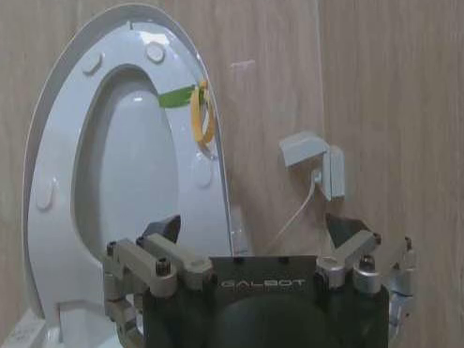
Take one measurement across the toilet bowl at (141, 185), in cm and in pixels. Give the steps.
Physical size ≈ 38.7 cm
Edges: (24, 171), (227, 196)
Apparent size = √((227 - 24)² + (196 - 171)²) = 205 px
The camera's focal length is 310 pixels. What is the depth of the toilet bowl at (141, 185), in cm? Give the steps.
Depth = focal length × physical size / apparent size = 310 × 38.7 / 205 = 58.5 cm
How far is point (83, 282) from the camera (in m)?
0.564
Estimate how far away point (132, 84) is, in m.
0.638
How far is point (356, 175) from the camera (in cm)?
71.8
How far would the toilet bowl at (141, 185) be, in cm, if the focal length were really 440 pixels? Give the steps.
Depth = focal length × physical size / apparent size = 440 × 38.7 / 205 = 83.1 cm
